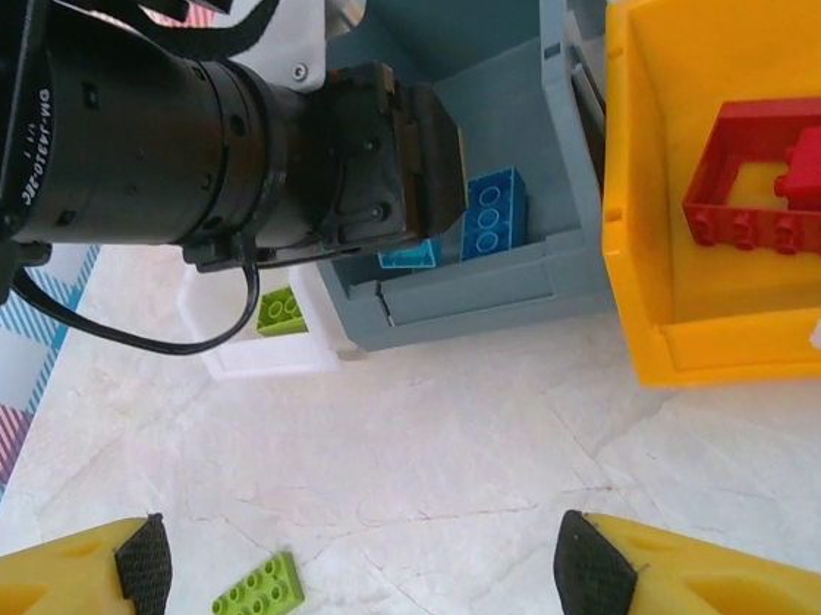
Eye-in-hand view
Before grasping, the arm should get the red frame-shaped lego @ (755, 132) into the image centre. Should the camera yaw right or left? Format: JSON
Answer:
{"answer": "right"}
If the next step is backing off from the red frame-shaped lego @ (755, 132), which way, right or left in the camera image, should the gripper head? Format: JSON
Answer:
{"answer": "left"}
